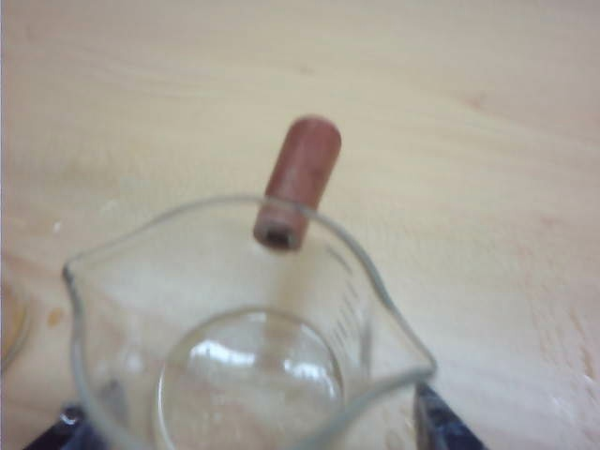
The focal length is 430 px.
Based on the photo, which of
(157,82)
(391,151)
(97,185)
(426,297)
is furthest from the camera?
(157,82)

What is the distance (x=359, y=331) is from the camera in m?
0.139

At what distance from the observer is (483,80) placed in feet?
0.791

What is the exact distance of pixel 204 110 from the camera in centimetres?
20.9

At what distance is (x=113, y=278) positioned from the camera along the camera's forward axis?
14.5 cm

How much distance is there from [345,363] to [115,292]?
0.078 metres

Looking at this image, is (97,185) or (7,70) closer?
(97,185)

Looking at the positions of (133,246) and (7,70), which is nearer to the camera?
(133,246)

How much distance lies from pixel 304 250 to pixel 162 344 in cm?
5.8

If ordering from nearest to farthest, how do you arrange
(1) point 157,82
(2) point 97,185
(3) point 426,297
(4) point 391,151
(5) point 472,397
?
(5) point 472,397
(3) point 426,297
(2) point 97,185
(4) point 391,151
(1) point 157,82

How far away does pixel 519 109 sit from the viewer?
0.225 m

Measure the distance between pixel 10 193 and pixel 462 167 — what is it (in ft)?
0.619

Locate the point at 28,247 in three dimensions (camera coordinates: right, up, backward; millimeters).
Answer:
(-98, -9, -152)

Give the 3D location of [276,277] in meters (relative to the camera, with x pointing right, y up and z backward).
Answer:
(-0.010, -0.019, -0.150)

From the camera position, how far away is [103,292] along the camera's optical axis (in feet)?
0.466

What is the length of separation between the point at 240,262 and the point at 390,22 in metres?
0.207

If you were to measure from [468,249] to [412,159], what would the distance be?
0.052 metres

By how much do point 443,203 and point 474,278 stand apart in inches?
1.44

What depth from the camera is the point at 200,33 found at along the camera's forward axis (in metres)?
0.256

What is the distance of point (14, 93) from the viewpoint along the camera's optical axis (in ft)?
0.684

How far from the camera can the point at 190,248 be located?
0.510ft

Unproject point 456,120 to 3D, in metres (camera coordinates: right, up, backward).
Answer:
(0.076, 0.052, -0.215)
